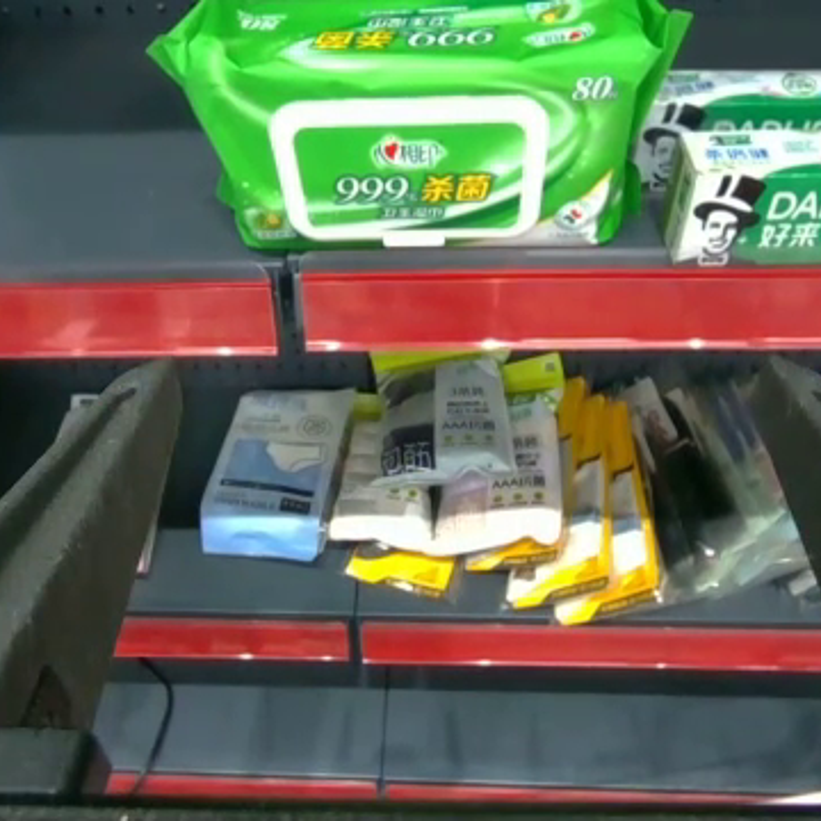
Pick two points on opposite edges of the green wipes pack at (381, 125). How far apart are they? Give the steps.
Real span ≈ 18.5 cm
Endpoints: (204, 125), (639, 125)
Span in pixels = 639 − 204 = 435 px
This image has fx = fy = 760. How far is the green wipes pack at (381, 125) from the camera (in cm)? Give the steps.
Depth = focal length × real span ÷ span in pixels = 760 × 18.5 ÷ 435 = 32.3 cm
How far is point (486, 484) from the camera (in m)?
0.71
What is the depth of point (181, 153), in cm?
47.1
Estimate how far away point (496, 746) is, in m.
0.97
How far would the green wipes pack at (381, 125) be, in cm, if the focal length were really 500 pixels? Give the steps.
Depth = focal length × real span ÷ span in pixels = 500 × 18.5 ÷ 435 = 21.3 cm
